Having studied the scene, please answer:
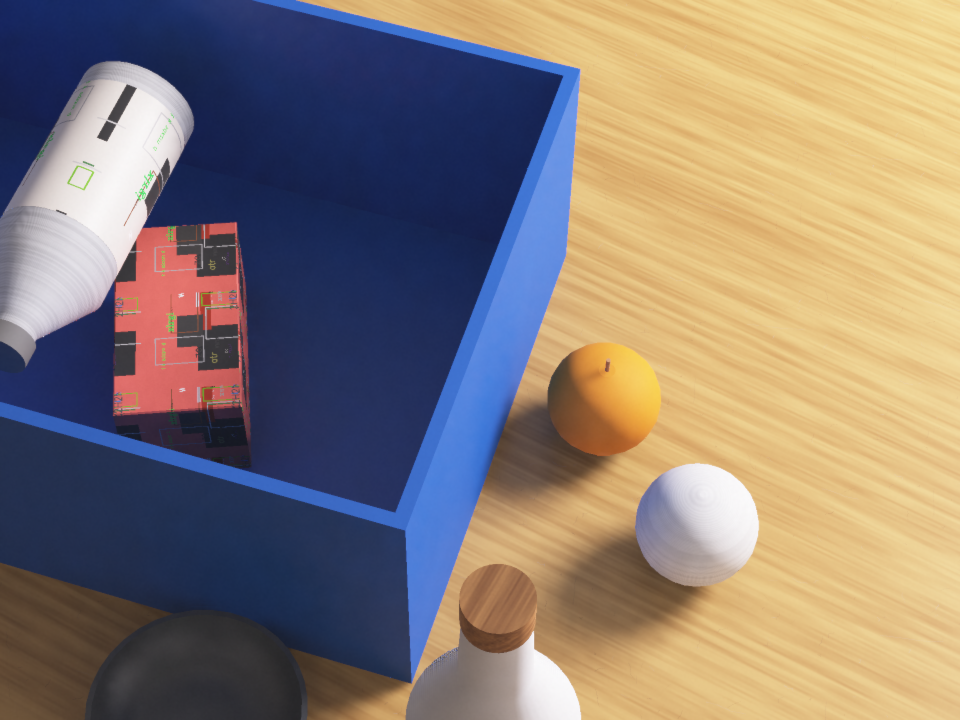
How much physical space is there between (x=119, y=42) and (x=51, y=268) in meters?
0.184

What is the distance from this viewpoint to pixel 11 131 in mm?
1289

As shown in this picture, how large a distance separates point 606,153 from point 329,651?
0.388 meters

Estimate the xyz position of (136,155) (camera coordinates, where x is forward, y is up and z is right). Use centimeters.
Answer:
(112.1, 11.3, -19.0)

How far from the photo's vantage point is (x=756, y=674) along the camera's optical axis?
3.573 feet

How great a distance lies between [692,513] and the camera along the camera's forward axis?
106.9cm

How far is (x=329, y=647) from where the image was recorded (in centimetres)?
107.8

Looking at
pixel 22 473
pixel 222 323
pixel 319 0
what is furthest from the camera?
pixel 319 0

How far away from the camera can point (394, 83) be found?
1.148m

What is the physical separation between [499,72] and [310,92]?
127 millimetres

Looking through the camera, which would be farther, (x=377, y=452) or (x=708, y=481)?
(x=377, y=452)

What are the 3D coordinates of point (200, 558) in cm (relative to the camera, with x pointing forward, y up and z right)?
(103.6, -10.2, -14.3)

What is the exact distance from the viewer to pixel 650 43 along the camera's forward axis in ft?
4.397

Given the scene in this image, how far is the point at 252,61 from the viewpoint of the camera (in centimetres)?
117.1

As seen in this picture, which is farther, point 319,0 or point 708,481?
point 319,0

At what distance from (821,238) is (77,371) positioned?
46.0 centimetres

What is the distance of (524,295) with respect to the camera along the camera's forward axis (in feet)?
3.664
